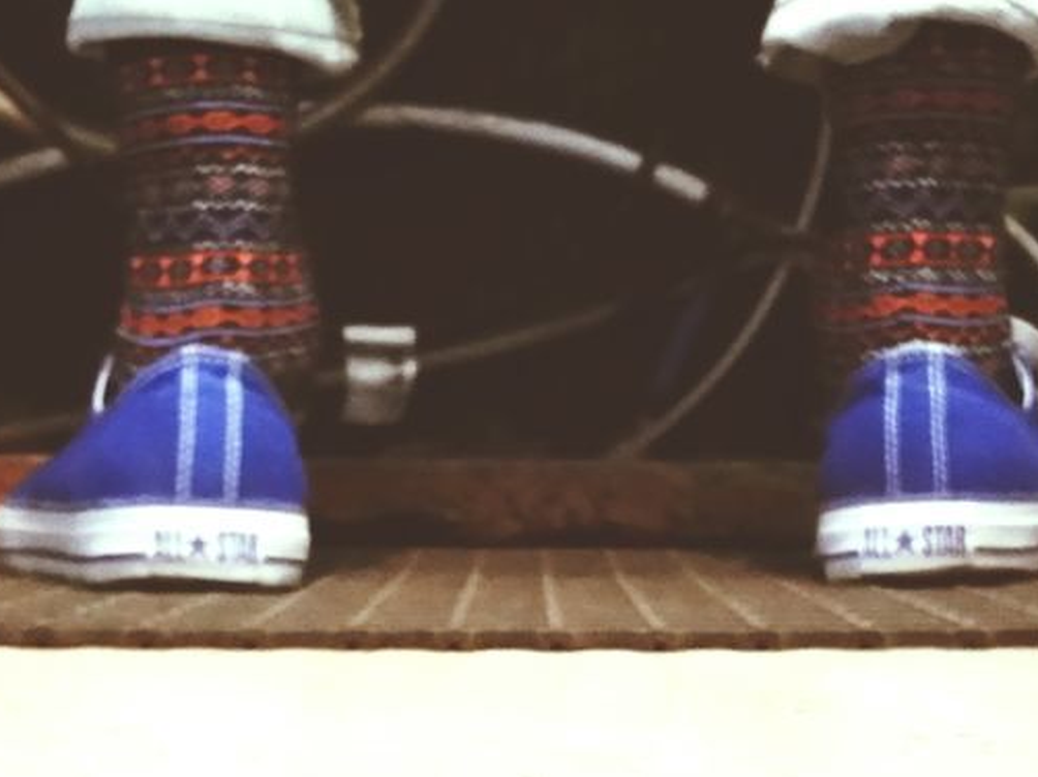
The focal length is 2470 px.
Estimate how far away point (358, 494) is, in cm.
87.3
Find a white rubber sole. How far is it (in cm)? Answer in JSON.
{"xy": [154, 546], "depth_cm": 72.0}
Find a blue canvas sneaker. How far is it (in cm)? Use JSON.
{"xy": [170, 486], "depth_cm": 71.9}
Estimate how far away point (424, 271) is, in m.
1.111
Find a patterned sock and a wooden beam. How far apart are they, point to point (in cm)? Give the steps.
Patterned sock: pixel (923, 199), depth: about 76.7 cm
Wooden beam: pixel (540, 496), depth: about 88.4 cm
Gap across the image: about 14.5 cm
Depth gap = 88.4 - 76.7 = 11.7 cm
Total distance = sqrt(gap across the image^2 + depth gap^2) = sqrt(14.5^2 + 11.7^2) = 18.6 cm
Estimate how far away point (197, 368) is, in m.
0.734
